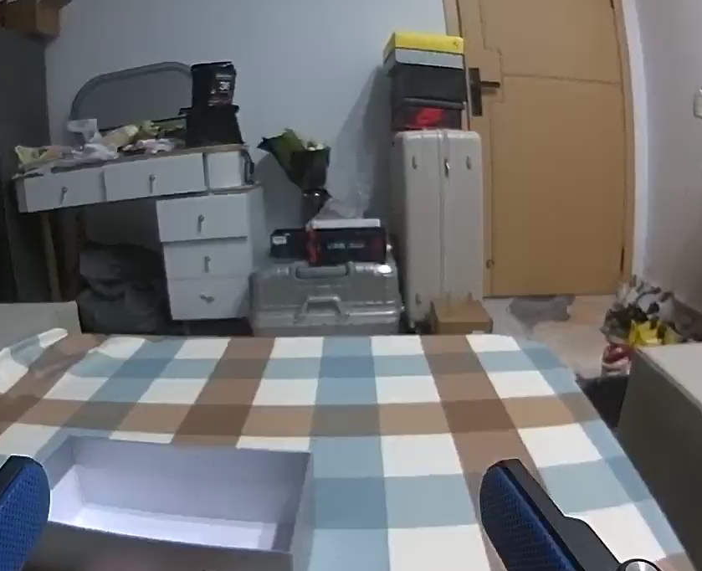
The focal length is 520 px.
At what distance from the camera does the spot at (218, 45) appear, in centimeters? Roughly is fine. I'd estimate 206 cm.
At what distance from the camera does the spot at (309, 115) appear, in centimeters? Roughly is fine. I'd estimate 216 cm.
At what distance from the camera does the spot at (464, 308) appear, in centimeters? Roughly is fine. I'd estimate 169 cm.
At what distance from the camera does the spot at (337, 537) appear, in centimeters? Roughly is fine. I'd estimate 32 cm.
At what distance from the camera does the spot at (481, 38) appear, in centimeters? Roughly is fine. I'd estimate 208 cm.
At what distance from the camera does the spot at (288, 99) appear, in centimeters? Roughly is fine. I'd estimate 214 cm.
